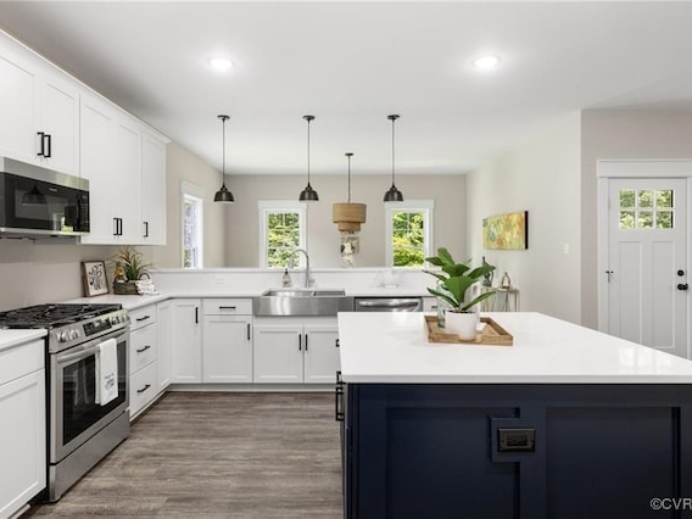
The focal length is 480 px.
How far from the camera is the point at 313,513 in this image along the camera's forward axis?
7.31 ft

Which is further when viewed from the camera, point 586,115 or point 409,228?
point 409,228

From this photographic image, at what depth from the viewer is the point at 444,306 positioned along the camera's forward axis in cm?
218

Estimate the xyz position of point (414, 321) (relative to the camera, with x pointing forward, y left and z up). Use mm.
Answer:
(2553, -367, -329)

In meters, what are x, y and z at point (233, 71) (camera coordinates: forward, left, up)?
(3.43, 0.82, 1.36)

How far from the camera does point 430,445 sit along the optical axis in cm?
152

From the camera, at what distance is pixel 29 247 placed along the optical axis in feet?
9.92

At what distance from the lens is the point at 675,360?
170 cm

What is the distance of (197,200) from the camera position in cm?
674

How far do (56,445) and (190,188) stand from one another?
442 cm

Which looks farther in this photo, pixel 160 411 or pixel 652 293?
pixel 652 293

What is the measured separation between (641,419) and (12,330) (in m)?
2.56

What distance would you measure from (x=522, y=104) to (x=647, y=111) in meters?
1.33

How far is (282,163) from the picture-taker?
7.31m

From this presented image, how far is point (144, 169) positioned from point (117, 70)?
2.88 ft

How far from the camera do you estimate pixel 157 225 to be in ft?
14.3

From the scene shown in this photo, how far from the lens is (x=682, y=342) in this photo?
15.5 feet

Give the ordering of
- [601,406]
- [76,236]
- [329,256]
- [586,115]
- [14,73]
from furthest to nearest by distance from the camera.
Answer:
1. [329,256]
2. [586,115]
3. [76,236]
4. [14,73]
5. [601,406]

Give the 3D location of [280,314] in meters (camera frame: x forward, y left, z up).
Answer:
(4.10, 0.56, -0.48)

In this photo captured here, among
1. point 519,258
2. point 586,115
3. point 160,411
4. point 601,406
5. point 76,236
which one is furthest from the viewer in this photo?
point 519,258

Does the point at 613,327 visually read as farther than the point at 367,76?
Yes

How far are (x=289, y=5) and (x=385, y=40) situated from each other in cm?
69

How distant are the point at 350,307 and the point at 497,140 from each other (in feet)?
10.3
